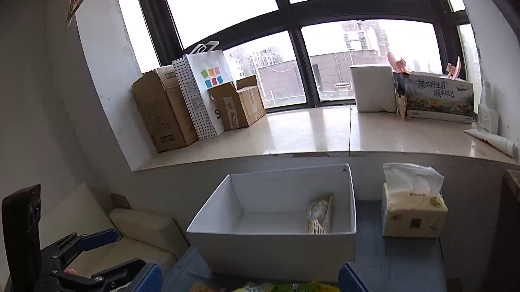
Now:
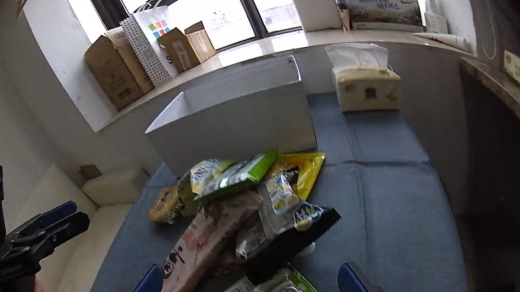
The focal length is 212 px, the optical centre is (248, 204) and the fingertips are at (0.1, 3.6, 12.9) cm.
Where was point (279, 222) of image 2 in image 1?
out of view
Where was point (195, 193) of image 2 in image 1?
out of view
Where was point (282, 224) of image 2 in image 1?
out of view
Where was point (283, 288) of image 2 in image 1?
out of view
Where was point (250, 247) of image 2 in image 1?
out of view
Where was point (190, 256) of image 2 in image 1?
out of view
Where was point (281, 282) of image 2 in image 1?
out of view
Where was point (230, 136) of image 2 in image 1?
[273, 260]
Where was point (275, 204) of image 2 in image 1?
out of view
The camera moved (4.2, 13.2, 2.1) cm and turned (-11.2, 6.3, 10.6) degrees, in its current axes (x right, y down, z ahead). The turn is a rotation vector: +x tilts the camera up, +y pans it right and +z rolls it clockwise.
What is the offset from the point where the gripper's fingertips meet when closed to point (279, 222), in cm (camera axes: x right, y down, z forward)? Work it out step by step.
Same point in image 1: out of view, so can't triangulate
Estimated depth ≈ 18.6 cm
Right of the camera = (x − centre x) × depth ÷ focal length = (279 − 248) × 18.6 ÷ 212 = 2.7 cm
Down from the camera = (y − centre y) × depth ÷ focal length = (222 − 204) × 18.6 ÷ 212 = 1.6 cm
From the fingertips = (right, down, depth) − fingertips = (2.7, 1.6, 18.6) − (0.1, 3.6, 12.9) = (2.6, -2.0, 5.7) cm
Between the fingers? no
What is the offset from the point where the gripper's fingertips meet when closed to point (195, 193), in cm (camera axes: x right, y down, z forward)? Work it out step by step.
Same point in image 1: out of view, so can't triangulate
Estimated depth ≈ 25.1 cm
Right of the camera ≈ -6.4 cm
Down from the camera ≈ -1.4 cm
From the fingertips = (right, down, depth) − fingertips = (-6.4, -1.4, 25.1) − (0.1, 3.6, 12.9) = (-6.5, -5.0, 12.2) cm
Between the fingers? no
